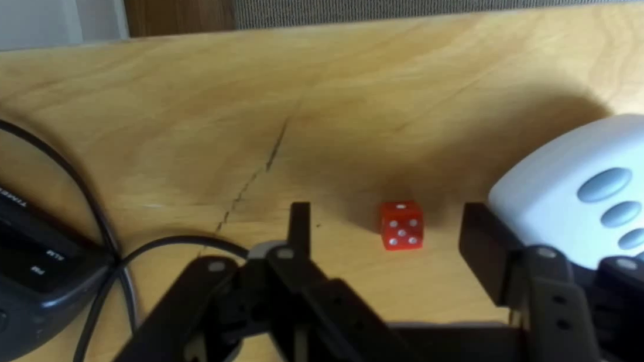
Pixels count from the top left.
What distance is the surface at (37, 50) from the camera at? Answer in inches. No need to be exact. 6 inches
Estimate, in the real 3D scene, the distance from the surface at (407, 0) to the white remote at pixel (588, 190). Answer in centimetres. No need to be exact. 82 centimetres
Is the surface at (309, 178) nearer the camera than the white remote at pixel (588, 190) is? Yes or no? No
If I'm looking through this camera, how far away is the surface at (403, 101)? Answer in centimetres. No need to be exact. 17 centimetres
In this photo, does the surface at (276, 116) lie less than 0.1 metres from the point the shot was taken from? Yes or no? No
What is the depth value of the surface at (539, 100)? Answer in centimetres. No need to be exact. 17 centimetres
